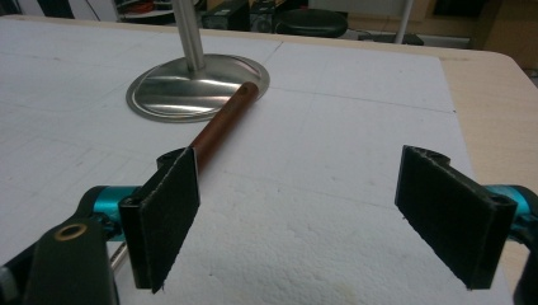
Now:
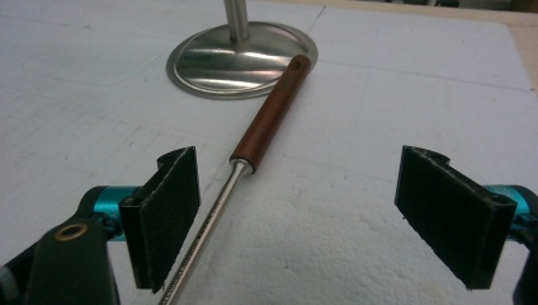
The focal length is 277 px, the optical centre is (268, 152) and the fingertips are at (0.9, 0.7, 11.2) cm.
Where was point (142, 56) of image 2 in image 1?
[105, 85]
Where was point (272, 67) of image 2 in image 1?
[224, 93]
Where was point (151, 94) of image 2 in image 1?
[107, 119]
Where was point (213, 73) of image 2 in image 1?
[168, 98]
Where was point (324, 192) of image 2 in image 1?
[257, 204]
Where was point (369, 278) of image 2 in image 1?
[288, 282]
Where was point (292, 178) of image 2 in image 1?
[229, 192]
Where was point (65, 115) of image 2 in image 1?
[18, 138]
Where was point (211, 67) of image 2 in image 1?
[166, 94]
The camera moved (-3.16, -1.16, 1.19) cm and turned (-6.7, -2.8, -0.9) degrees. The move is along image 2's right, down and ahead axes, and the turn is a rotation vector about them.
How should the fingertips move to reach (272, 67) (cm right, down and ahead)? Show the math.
Same point in image 1: (224, 93)
Lens distortion: small
Corrected for the turn = (224, 93) rotated by (6.7, 2.8, 0.9) degrees = (238, 58)
Disparity in x = 238 − 272 = -34 px
Pixels from centre = 238 − 268 = -30 px
Depth = (focal length × move right − pixels from centre × move ahead) ÷ disparity = (277 × (-3.16) − (-30) × 1.19) ÷ (-34) = (-875.32 − (-35.7)) ÷ (-34) = -839.62 ÷ (-34) = 24.7 cm
Right of the camera = (x − centre x) × depth ÷ focal length = (272 − 268) × 24.7 ÷ 277 = 0.4 cm
Down from the camera = (y − centre y) × depth ÷ focal length = (67 − 152) × 24.7 ÷ 277 = -7.6 cm
Offset = (right, down, depth) − fingertips = (0.4, -7.6, 24.7) − (0.9, 0.7, 11.2) = (-0.5, -8.3, 13.5) cm
Between the fingers? no
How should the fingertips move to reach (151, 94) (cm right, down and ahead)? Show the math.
Same point in image 1: (107, 119)
Lens distortion: small
Corrected for the turn = (107, 119) rotated by (6.7, 2.8, 0.9) degrees = (122, 84)
Disparity in x = 122 − 151 = -29 px
Pixels from centre = 122 − 268 = -146 px
Depth = (focal length × move right − pixels from centre × move ahead) ÷ disparity = (277 × (-3.16) − (-146) × 1.19) ÷ (-29) = (-875.32 − (-173.74)) ÷ (-29) = -701.58 ÷ (-29) = 24.2 cm
Right of the camera = (x − centre x) × depth ÷ focal length = (151 − 268) × 24.2 ÷ 277 = -10.2 cm
Down from the camera = (y − centre y) × depth ÷ focal length = (94 − 152) × 24.2 ÷ 277 = -5.1 cm
Offset = (right, down, depth) − fingertips = (-10.2, -5.1, 24.2) − (0.9, 0.7, 11.2) = (-11.1, -5.8, 13.0) cm
Between the fingers? no
